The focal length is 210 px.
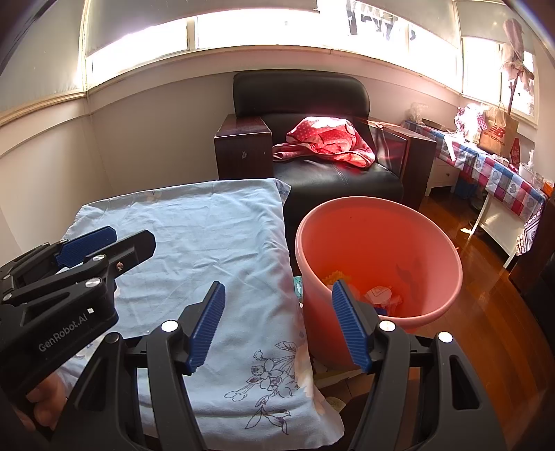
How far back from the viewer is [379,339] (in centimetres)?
6.8

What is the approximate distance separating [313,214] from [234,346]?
19.1 centimetres

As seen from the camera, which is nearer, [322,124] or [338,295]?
[338,295]

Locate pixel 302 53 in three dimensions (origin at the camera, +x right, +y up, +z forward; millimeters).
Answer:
(145, 1045, 951)

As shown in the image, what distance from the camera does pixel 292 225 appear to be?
77.6cm

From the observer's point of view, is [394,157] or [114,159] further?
[114,159]

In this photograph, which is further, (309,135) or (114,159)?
(114,159)

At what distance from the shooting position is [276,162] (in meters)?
0.871

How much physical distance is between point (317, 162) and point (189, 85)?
0.885 metres

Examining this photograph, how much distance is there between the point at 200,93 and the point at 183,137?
0.986 feet

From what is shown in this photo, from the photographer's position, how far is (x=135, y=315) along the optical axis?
0.200 meters

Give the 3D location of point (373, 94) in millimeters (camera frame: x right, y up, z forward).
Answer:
(691, 975, 1214)

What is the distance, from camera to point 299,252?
225mm

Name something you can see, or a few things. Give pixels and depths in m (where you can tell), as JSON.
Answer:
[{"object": "wooden floor", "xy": [503, 312]}, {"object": "black armchair", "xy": [312, 167], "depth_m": 0.828}, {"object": "pink plastic bucket", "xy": [430, 250], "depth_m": 0.263}, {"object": "red cloth", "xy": [330, 142], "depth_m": 0.897}, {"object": "paper bag", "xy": [498, 132]}, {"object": "checked cloth", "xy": [500, 177]}]

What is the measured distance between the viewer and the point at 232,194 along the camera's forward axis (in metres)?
0.416

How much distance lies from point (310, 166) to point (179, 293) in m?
0.732

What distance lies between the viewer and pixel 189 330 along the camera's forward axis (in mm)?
72

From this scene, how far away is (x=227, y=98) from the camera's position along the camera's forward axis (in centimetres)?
107.4
